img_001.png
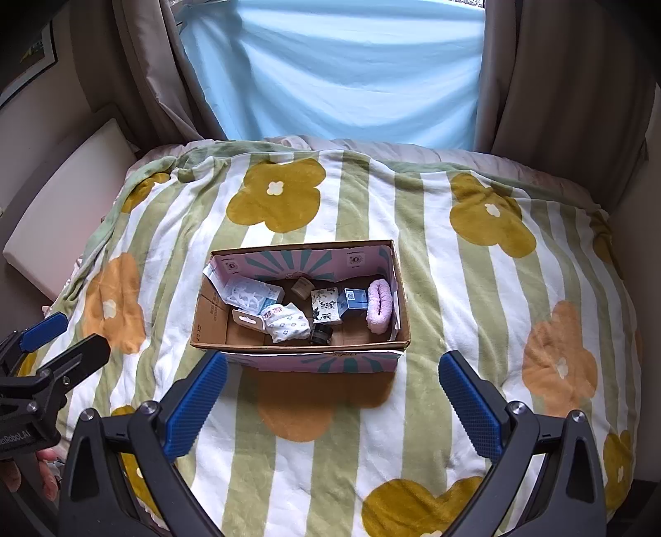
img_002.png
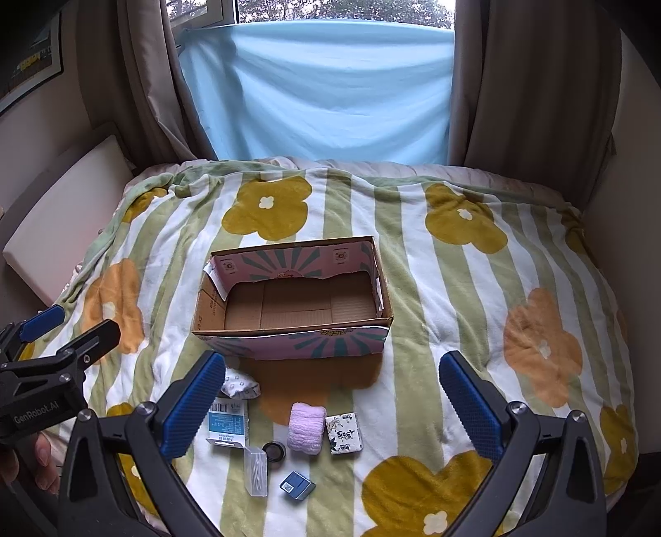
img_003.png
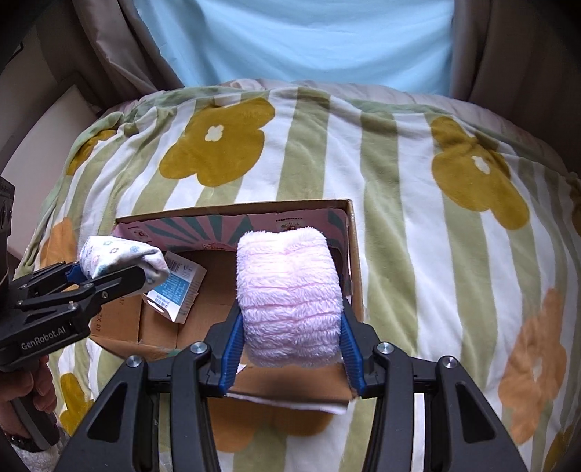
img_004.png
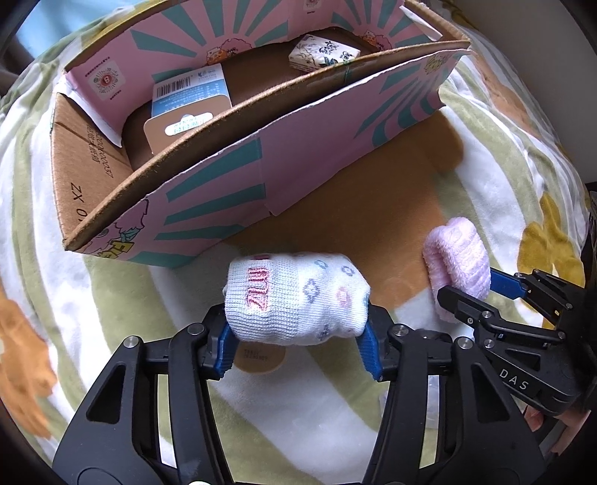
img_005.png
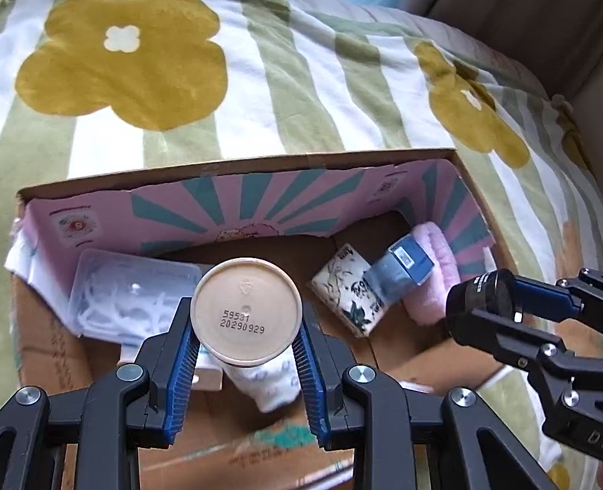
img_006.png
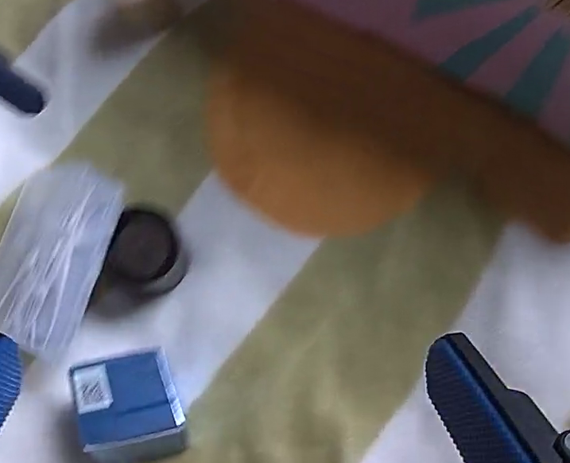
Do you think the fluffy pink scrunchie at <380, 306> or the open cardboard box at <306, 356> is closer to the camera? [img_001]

The open cardboard box

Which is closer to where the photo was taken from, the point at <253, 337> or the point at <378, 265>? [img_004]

The point at <253, 337>

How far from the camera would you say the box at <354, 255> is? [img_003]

About 176 mm

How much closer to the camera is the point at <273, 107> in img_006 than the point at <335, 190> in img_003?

95 mm

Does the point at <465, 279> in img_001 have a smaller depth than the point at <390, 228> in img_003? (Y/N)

N

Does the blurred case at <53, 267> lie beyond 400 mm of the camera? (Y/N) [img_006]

N

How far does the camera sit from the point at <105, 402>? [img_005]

About 63 mm

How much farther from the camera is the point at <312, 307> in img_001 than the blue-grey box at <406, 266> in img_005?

206 mm

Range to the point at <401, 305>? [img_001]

About 337 mm

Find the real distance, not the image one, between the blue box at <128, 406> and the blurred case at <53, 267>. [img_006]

About 69 mm

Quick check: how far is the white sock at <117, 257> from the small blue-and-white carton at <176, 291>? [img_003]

About 159 mm

